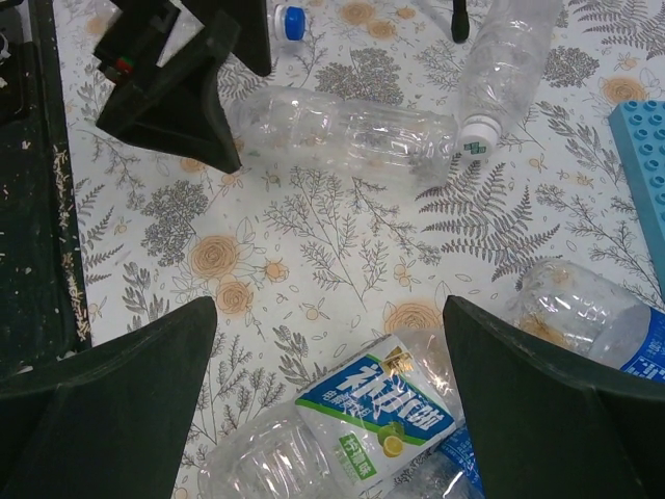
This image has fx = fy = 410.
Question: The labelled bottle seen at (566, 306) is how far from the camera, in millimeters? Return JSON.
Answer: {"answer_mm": 240}

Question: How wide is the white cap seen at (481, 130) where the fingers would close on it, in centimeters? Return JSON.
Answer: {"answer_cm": 3.0}

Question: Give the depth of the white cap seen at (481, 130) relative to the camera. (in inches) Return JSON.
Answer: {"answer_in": 12.6}

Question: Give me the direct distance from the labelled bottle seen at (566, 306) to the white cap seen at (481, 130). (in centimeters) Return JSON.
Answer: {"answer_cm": 15.2}

